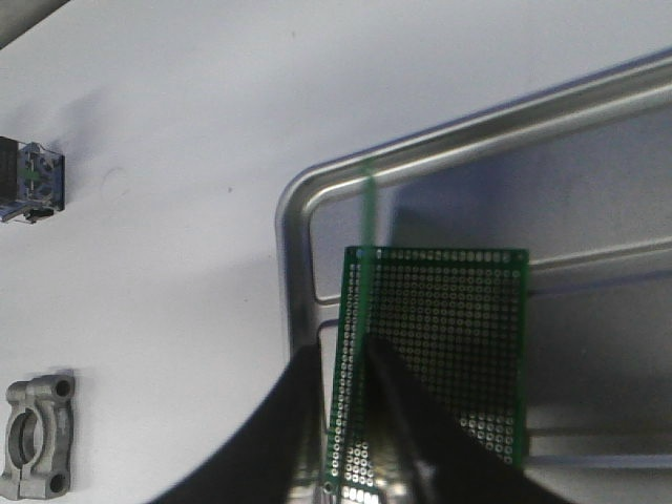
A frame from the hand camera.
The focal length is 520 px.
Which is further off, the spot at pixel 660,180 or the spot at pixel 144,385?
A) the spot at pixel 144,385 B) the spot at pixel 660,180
A)
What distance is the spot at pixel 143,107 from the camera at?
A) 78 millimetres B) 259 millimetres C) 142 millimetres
B)
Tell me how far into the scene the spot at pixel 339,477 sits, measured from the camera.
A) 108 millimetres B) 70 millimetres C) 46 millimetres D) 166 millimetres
D)
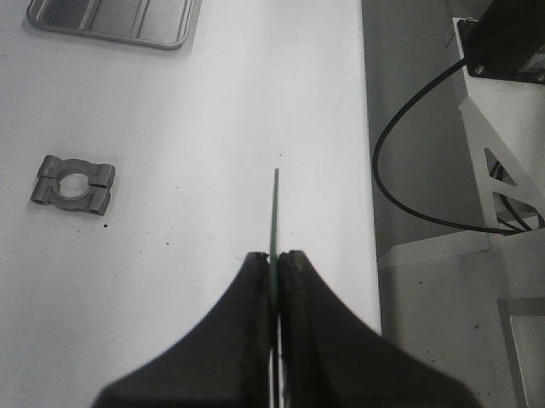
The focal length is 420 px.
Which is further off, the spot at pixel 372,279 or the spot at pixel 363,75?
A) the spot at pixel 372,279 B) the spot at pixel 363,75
B)
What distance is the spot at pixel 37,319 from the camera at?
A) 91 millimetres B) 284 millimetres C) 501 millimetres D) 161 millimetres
B)
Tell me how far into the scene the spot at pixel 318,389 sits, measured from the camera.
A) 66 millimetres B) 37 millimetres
A)
